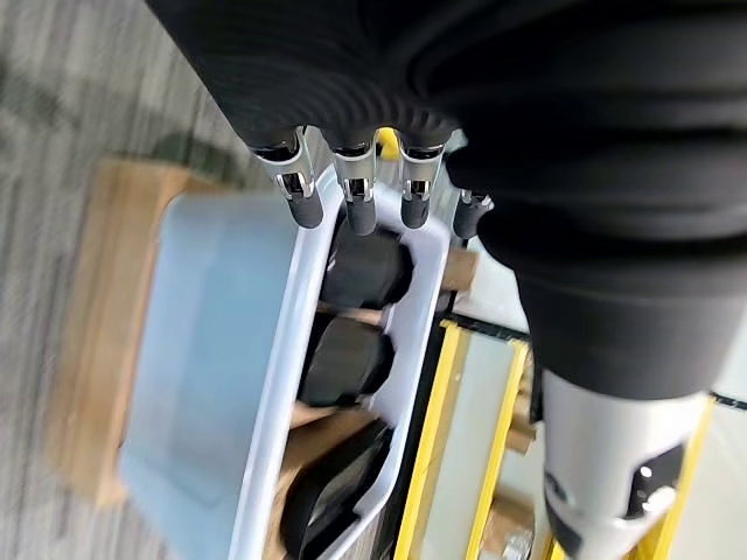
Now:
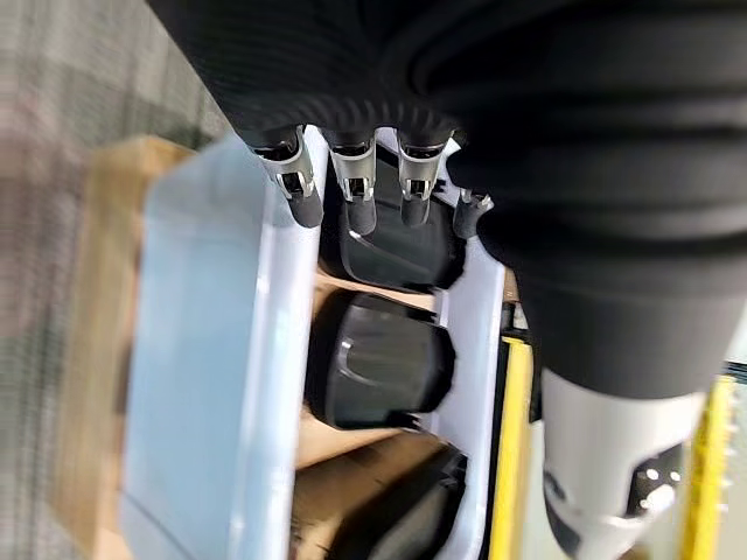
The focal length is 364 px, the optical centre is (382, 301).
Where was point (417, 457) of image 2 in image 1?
[355, 427]
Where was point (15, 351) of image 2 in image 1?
[24, 326]
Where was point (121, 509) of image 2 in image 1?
[124, 458]
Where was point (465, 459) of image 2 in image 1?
[390, 430]
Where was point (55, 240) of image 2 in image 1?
[63, 233]
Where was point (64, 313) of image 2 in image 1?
[67, 294]
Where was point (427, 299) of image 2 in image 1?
[376, 315]
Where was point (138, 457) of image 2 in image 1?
[146, 420]
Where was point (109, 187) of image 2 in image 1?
[122, 197]
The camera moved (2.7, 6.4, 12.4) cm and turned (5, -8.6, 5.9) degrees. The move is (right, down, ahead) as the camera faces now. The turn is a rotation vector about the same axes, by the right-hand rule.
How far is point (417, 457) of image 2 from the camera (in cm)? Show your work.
Same point in image 1: (355, 427)
Lens distortion: small
With the camera's turn undone = (355, 427) rotated by (-5, 8.6, -5.9) degrees = (425, 464)
Disparity in x = 425 − 417 = 8 px, too small to triangulate
Depth by eye ≈ 40.7 cm
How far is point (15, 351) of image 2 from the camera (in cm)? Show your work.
Same point in image 1: (24, 326)
Lens distortion: small
With the camera's turn undone = (24, 326) rotated by (-5, 8.6, -5.9) degrees = (120, 384)
Disparity in x = 120 − 15 = 105 px
Pixels from centre = 120 − 382 = -262 px
Depth = (focal length × move right − pixels from centre × move ahead) ÷ disparity = (364 × 2.7 − (-262) × 12.4) ÷ 105 = (982.8 − (-3248.8)) ÷ 105 = 4231.6 ÷ 105 = 40.3 cm
